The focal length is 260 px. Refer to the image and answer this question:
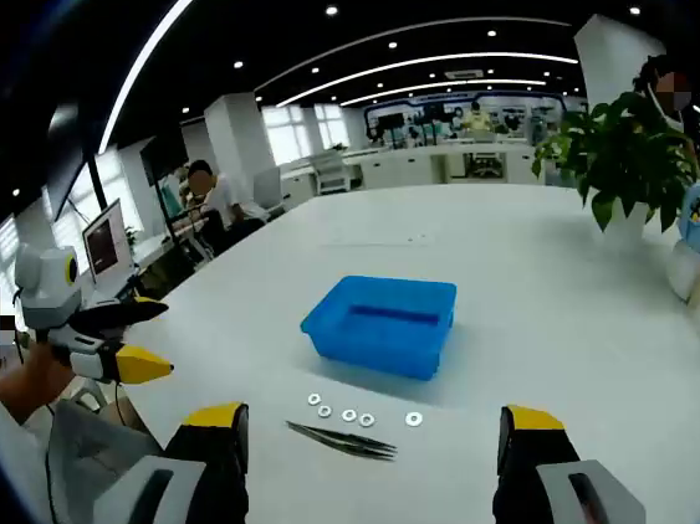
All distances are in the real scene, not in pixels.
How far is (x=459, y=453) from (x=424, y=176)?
97.10 inches

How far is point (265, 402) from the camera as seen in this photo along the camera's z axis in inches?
10.79

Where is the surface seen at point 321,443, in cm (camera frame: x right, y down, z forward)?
(-3.2, 17.9, 21.4)

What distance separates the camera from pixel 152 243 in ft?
6.54

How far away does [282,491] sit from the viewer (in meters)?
0.17

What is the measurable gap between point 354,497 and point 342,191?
9.251 ft

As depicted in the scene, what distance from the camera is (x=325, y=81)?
3.79 m

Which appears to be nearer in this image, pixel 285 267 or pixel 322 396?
pixel 322 396

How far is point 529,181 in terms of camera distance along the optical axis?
188.9cm

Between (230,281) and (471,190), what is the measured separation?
32.62 inches

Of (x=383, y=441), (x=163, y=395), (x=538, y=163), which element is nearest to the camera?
(x=383, y=441)

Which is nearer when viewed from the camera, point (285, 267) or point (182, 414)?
point (182, 414)

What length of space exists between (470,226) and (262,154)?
143.49 inches

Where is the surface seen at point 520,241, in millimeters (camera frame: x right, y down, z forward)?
(351, -48, 462)

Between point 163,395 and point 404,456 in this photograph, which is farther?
point 163,395

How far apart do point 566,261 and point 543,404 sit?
1.019ft

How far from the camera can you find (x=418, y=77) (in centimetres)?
407.9

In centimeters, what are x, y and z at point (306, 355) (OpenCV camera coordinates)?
(-6.0, 12.5, 33.4)

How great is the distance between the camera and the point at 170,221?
1.49 m

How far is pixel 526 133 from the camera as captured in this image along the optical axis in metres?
2.10

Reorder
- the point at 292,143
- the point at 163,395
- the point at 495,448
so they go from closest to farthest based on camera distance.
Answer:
the point at 495,448
the point at 163,395
the point at 292,143

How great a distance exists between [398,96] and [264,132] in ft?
10.42

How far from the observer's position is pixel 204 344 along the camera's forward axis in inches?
16.09
